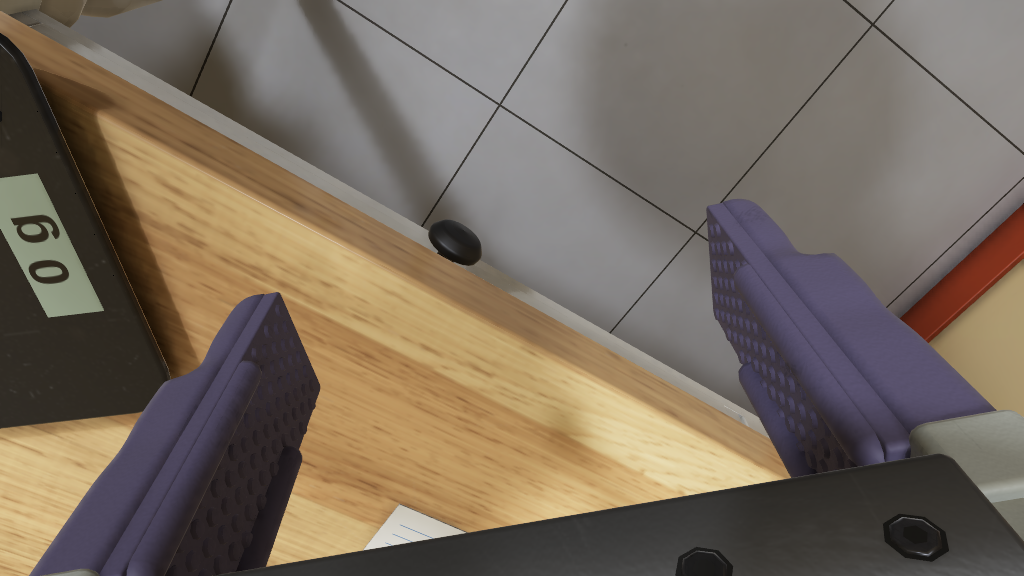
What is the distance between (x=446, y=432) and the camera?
339 mm

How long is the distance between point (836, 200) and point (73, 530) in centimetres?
121.4

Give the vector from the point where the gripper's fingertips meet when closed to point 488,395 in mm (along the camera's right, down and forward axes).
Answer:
(-9, 49, 175)

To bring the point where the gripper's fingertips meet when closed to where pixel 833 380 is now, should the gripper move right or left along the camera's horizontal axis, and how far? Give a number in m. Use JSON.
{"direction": "right", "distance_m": 0.045}

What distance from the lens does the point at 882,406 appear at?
0.083 metres

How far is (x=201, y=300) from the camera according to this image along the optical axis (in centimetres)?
29.8

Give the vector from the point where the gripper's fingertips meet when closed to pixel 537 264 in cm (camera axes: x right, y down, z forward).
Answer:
(4.7, -4.4, 101.7)

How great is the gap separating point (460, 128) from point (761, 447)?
0.785 meters

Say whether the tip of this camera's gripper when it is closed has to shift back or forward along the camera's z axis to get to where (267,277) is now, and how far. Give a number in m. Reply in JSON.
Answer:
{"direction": "forward", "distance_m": 0.140}

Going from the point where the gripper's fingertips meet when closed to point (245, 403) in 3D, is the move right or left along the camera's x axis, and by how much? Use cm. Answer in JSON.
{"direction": "left", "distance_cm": 4.5}

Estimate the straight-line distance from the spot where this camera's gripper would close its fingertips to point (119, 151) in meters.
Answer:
0.197

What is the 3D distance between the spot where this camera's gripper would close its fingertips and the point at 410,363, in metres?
0.173

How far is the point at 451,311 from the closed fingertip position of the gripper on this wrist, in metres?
0.153

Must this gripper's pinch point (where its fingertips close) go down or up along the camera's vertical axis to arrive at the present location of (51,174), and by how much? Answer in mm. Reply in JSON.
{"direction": "up", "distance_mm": 45}

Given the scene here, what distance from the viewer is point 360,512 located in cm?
36.5

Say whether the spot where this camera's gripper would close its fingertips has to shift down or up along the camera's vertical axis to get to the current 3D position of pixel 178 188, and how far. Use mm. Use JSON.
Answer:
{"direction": "up", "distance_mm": 44}

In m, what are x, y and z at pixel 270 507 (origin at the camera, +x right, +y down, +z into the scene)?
(-0.044, 0.040, 0.123)

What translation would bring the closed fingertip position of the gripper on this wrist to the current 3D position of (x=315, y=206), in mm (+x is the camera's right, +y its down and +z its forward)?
(-85, -39, 144)

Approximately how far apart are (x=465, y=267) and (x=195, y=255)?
0.179 m

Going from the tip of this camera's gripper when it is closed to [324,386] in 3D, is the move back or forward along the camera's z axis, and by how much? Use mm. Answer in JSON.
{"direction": "forward", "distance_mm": 169}
